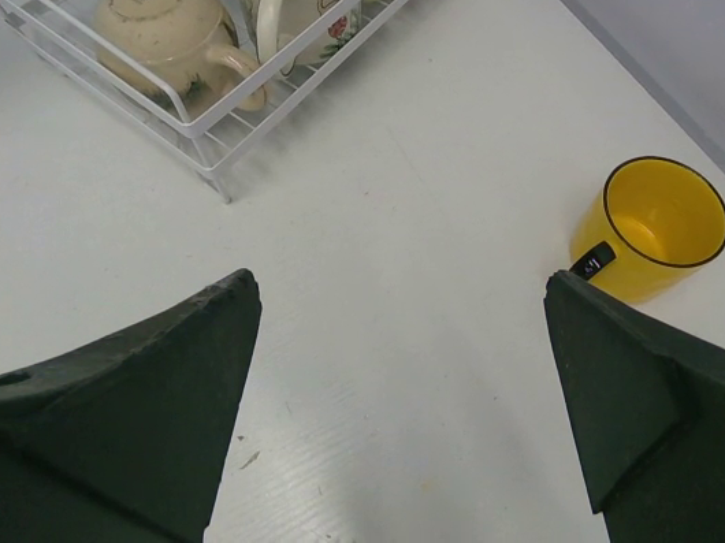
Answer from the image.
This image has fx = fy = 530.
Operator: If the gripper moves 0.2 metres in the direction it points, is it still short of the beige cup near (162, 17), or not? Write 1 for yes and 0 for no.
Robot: 1
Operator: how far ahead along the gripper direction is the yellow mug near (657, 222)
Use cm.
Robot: 18.9 centimetres
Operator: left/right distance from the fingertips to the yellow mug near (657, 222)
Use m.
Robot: right 0.202 metres
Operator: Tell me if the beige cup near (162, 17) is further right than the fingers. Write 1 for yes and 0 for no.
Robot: 0
